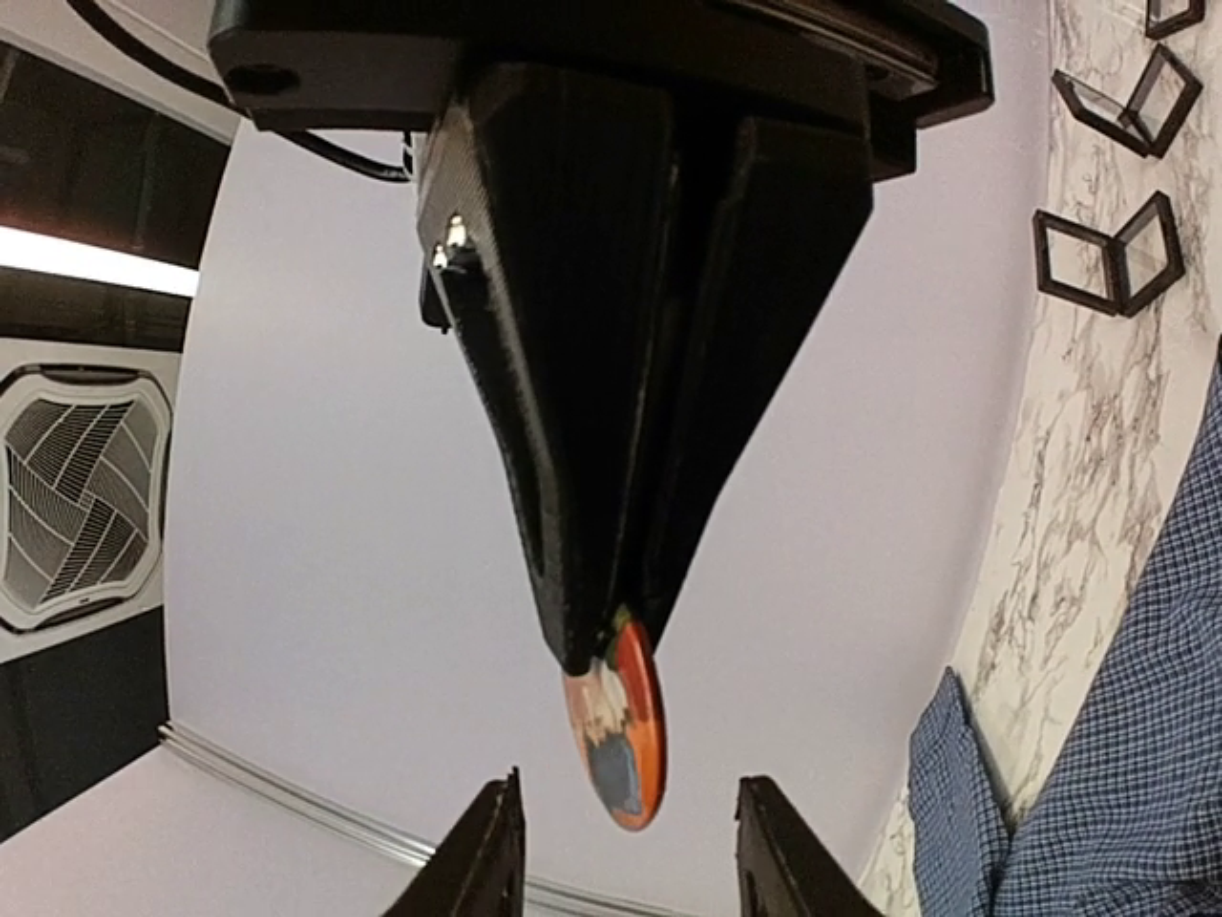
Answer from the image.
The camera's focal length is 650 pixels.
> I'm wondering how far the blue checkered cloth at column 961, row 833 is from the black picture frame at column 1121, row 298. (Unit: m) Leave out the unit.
0.419
